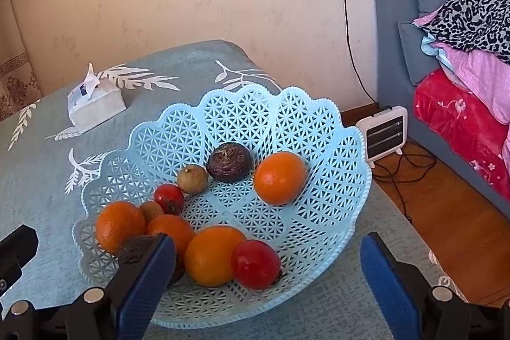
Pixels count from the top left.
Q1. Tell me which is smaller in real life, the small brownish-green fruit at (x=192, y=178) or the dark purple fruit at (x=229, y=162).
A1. The small brownish-green fruit.

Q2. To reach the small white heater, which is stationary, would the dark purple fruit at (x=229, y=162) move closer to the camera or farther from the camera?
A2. Farther.

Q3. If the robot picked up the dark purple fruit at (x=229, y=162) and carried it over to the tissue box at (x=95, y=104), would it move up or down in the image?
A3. Up.

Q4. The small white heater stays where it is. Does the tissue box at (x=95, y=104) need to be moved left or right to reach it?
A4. Right.

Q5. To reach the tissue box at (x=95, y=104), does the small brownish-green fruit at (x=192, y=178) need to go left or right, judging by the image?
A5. Left.

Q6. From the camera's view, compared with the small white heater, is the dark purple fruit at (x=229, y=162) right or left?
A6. Left.

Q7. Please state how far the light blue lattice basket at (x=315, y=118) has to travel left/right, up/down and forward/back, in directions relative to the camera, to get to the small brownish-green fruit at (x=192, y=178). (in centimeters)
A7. Left by 10.1 cm; down by 4.9 cm; forward by 0.7 cm.

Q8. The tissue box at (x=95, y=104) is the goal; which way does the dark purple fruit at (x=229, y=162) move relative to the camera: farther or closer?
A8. Farther.

